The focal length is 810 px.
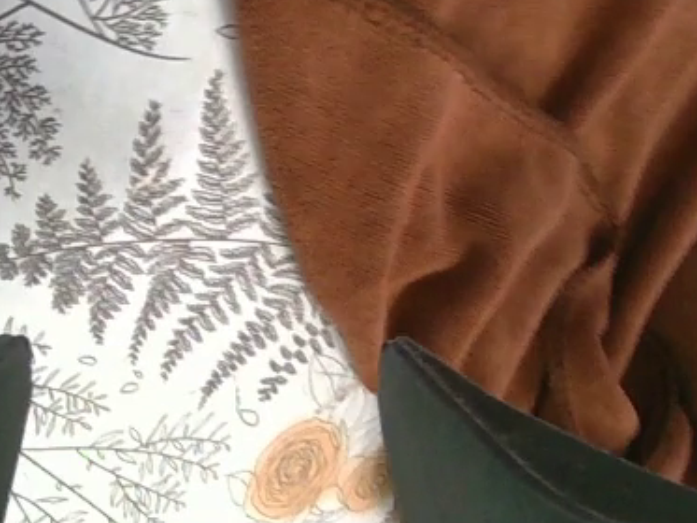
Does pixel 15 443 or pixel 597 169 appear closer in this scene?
pixel 15 443

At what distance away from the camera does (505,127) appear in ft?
0.795

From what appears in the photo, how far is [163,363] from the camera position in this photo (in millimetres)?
210

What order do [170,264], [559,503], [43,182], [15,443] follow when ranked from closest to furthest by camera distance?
[559,503], [15,443], [43,182], [170,264]

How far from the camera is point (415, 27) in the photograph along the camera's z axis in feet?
0.657

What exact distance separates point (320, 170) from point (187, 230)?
0.039m

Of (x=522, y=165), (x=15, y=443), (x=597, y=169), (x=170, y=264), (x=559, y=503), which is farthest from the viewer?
(x=597, y=169)

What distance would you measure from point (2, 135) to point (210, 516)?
0.462 ft

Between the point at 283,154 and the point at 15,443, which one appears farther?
the point at 283,154

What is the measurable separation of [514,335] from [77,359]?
0.162 meters

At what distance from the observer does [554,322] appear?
319 millimetres

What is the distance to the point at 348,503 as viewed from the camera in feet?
0.955

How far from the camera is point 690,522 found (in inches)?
2.89

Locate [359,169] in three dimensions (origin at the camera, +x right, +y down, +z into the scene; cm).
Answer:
(0.2, -2.4, 21.4)

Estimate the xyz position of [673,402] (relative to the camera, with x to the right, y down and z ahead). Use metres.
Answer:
(0.142, 0.063, 0.385)

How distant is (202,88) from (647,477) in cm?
13.0

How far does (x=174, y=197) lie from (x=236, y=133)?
2.2 centimetres

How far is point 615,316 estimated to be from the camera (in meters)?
0.337

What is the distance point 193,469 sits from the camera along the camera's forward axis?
234mm

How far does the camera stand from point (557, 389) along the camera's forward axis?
0.331 m

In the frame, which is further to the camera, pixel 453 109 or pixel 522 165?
pixel 522 165

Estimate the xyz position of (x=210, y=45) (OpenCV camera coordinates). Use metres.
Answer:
(-0.032, -0.049, 0.181)

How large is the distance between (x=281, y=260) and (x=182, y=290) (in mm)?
31
